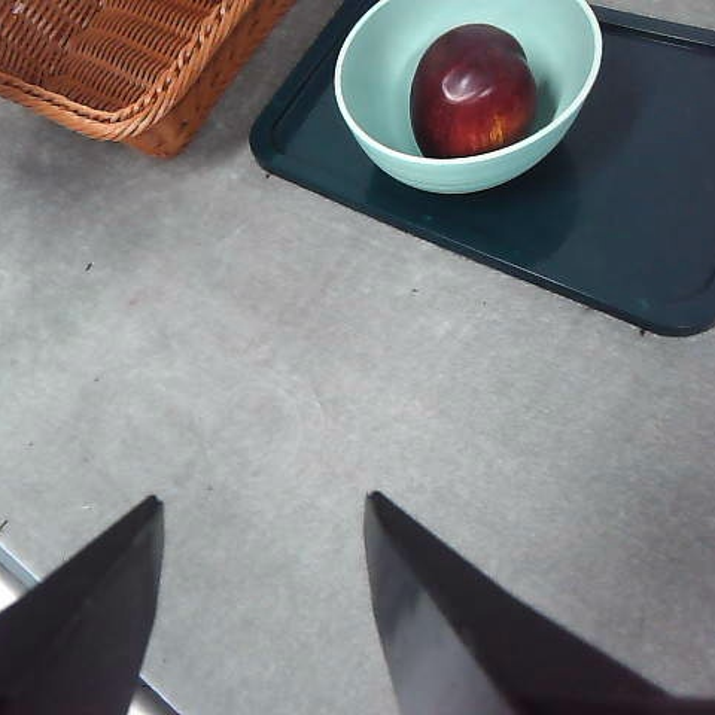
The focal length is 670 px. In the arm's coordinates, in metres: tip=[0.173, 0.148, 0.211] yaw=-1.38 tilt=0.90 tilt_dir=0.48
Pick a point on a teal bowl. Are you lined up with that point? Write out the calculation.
Teal bowl: at (557, 30)
Where the gripper would land if lowered vertically: (411, 624)
Error right in the picture: about 0.101 m
Error up in the picture: about 0.256 m
Picture right, in the arm's axes = (cos(yaw), sin(yaw)) = (cos(-1.38), sin(-1.38)) = (0.190, -0.982)
Picture up, in the arm's axes = (-sin(yaw), cos(yaw)) = (0.982, 0.190)
Move = error right * picture right + error up * picture up = 0.101 * (0.190, -0.982) + 0.256 * (0.982, 0.190) = (0.271, -0.051) m
New position = tip + move = (0.173, 0.148) + (0.271, -0.051) = (0.444, 0.097) m
Length of the move = sqrt(0.271^2 + (-0.051)^2) = 0.276 m
Lined up (within 0.02 m)? 0.276 >= 0.02, so no
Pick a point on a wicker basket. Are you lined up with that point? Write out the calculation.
Wicker basket: at (134, 73)
Where the gripper would land if lowered vertically: (411, 624)
Error right in the picture: about -0.145 m
Error up in the picture: about 0.345 m
Picture right, in the arm's axes = (cos(yaw), sin(yaw)) = (cos(-1.38), sin(-1.38)) = (0.190, -0.982)
Picture up, in the arm's axes = (-sin(yaw), cos(yaw)) = (0.982, 0.190)
Move = error right * picture right + error up * picture up = -0.145 * (0.190, -0.982) + 0.345 * (0.982, 0.190) = (0.311, 0.208) m
New position = tip + move = (0.173, 0.148) + (0.311, 0.208) = (0.484, 0.356) m
Length of the move = sqrt(0.311^2 + 0.208^2) = 0.374 m
Lined up (within 0.02 m)? 0.374 >= 0.02, so no
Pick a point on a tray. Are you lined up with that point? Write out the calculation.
Tray: at (614, 224)
Where the gripper would land if lowered vertically: (411, 624)
Error right in the picture: about 0.113 m
Error up in the picture: about 0.175 m
Picture right, in the arm's axes = (cos(yaw), sin(yaw)) = (cos(-1.38), sin(-1.38)) = (0.190, -0.982)
Picture up, in the arm's axes = (-sin(yaw), cos(yaw)) = (0.982, 0.190)
Move = error right * picture right + error up * picture up = 0.113 * (0.190, -0.982) + 0.175 * (0.982, 0.190) = (0.193, -0.078) m
New position = tip + move = (0.173, 0.148) + (0.193, -0.078) = (0.366, 0.070) m
Length of the move = sqrt(0.193^2 + (-0.078)^2) = 0.208 m
Lined up (within 0.02 m)? 0.208 >= 0.02, so no
